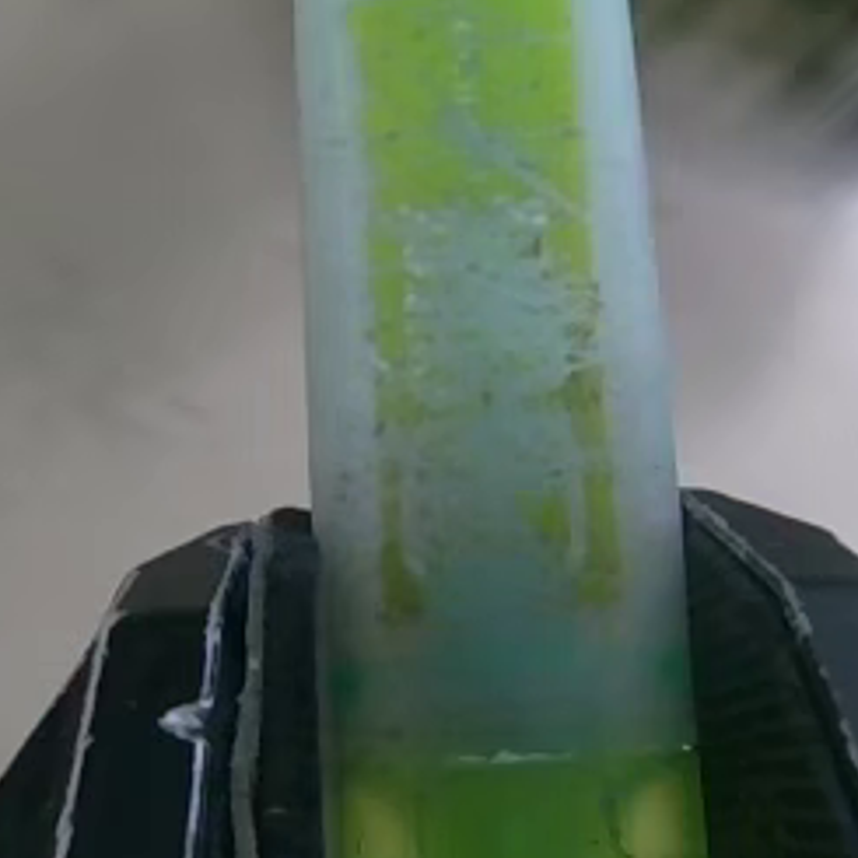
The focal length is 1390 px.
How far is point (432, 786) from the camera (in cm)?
8.2
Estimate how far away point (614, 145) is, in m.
0.09
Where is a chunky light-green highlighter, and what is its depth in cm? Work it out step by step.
Pixel: (481, 194)
Endpoints: (313, 499), (673, 480)
Size in the image = sqrt((673 - 313)**2 + (499 - 480)**2) = 361 px
Real size ~ 2.3 cm
Distance from the camera = focal length * real size / size in the image = 1390 * 2.3 / 361 = 8.9 cm
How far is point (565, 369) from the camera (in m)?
0.09
